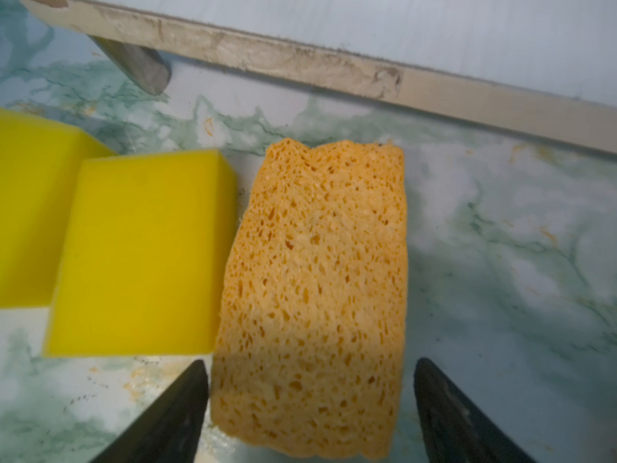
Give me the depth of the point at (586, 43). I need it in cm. approximately 7.4 centimeters
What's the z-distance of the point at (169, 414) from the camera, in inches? approximately 2.8 inches
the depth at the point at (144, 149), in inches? approximately 6.1 inches
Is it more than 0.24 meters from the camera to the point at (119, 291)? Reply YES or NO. NO
